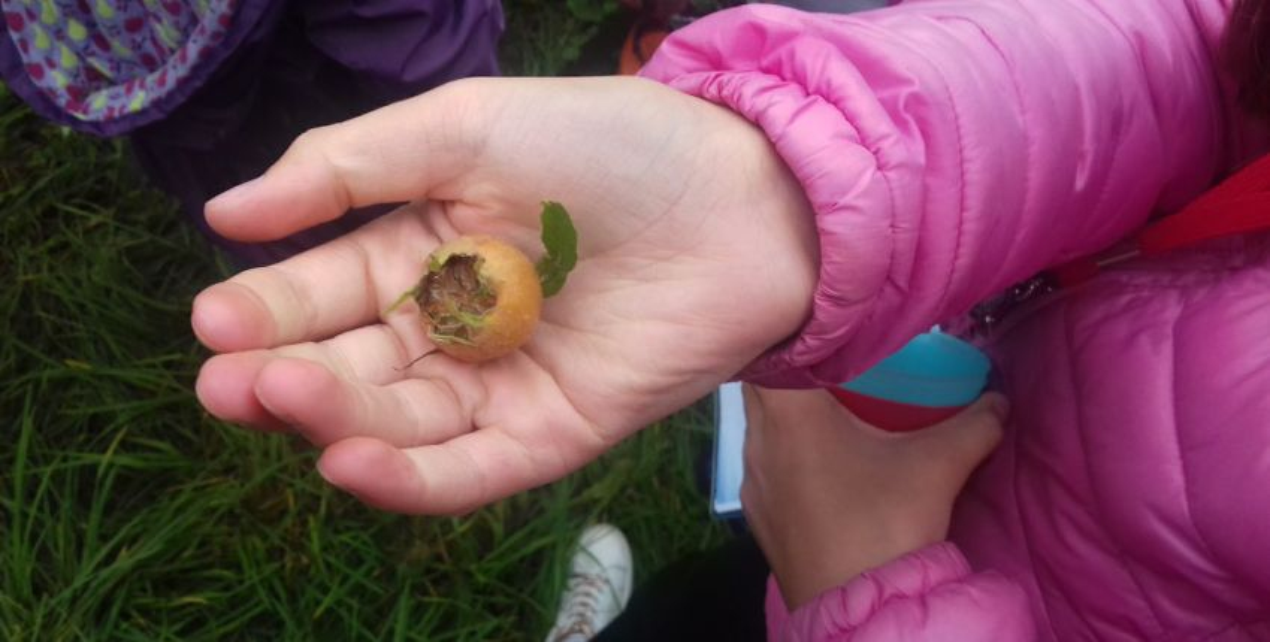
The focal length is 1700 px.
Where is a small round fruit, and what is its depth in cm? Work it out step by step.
Pixel: (478, 297)
Edge pixels: (460, 236), (496, 357)
Size in the image = sqrt((496 - 460)**2 + (357 - 236)**2) = 126 px
Real size ~ 3.0 cm
Distance from the camera = focal length * real size / size in the image = 1700 * 3.0 / 126 = 40.5 cm
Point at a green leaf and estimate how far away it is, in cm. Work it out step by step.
Pixel: (556, 248)
Edge pixels: (555, 293), (559, 203)
Size in the image = sqrt((559 - 555)**2 + (293 - 203)**2) = 90 px
Real size ~ 2.1 cm
Distance from the camera = focal length * real size / size in the image = 1700 * 2.1 / 90 = 39.7 cm
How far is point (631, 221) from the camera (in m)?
0.419
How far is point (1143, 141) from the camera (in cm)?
42.5
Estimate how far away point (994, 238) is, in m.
0.414
